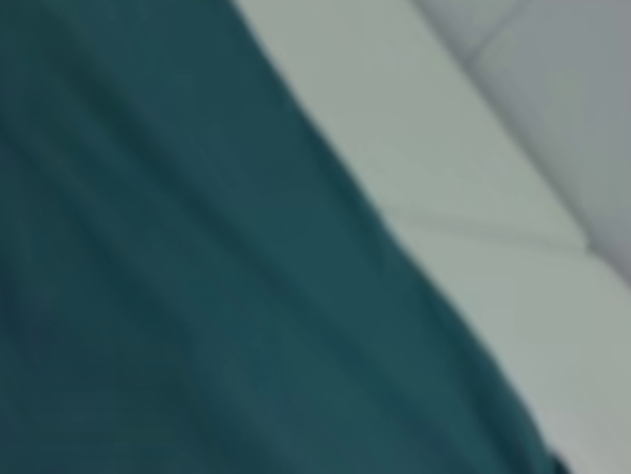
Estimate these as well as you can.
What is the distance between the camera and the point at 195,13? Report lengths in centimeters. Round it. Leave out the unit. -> 69
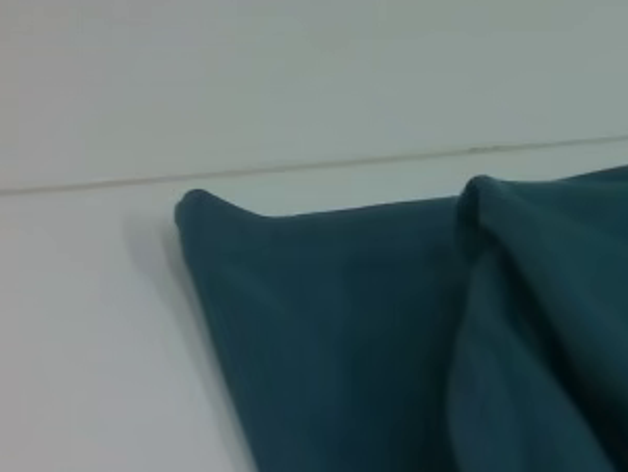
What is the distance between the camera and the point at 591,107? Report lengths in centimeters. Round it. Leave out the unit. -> 40
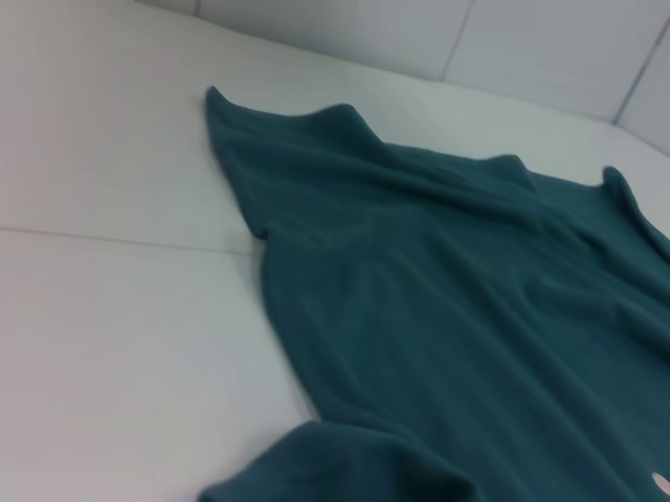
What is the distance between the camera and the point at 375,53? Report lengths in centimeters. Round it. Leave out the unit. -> 98
